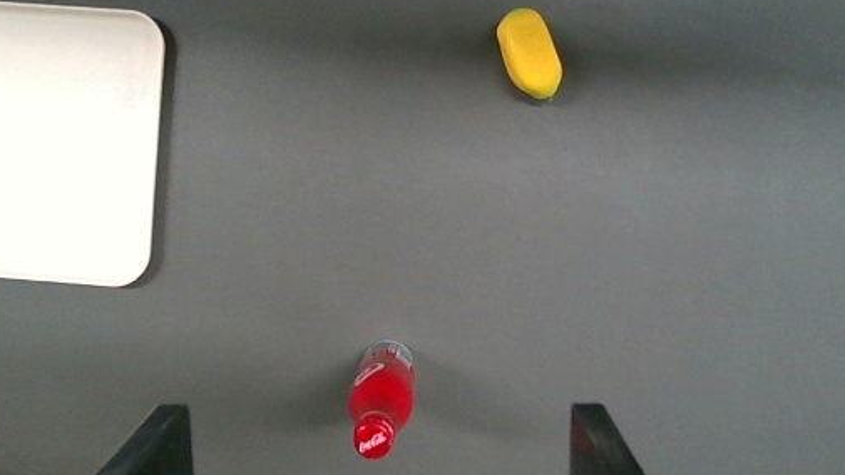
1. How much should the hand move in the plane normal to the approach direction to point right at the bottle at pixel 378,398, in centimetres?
Shift 1.9 cm to the left and 14.2 cm down.
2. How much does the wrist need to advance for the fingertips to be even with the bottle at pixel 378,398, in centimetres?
Around 31.5 cm to go.
